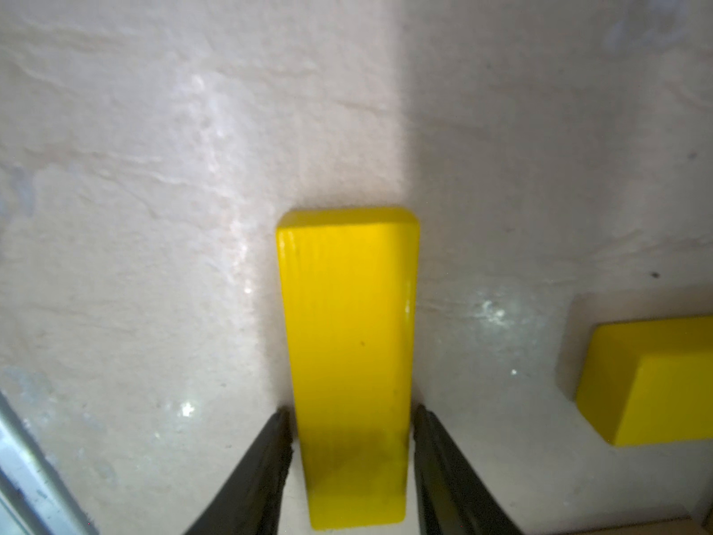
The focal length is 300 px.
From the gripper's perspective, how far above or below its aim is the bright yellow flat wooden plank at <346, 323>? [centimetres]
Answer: 4.4 cm up
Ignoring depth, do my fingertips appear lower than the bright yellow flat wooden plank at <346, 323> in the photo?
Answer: yes
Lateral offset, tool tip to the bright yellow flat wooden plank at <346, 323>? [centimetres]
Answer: 0.2 cm left
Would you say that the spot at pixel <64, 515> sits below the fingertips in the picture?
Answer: yes
